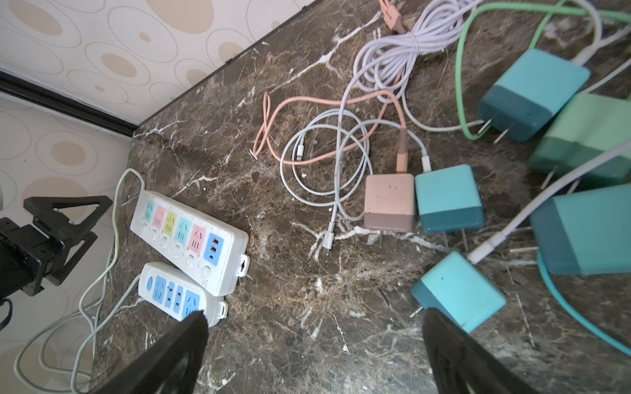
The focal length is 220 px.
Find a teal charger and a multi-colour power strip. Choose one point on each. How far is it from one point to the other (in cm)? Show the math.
Teal charger: at (542, 81), depth ≈ 14.8 cm
Multi-colour power strip: at (200, 244), depth ≈ 31.1 cm
Difference across the image ≈ 34.3 cm
Depth difference = 31.1 - 14.8 = 16.3 cm
Straight-line distance = √(difference across the image² + depth difference²) = √(34.3² + 16.3²) = 38.0 cm
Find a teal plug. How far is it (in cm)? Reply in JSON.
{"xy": [452, 289], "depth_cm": 15.4}
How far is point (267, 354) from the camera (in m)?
0.254
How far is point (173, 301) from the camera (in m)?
0.321
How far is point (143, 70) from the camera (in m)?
0.478
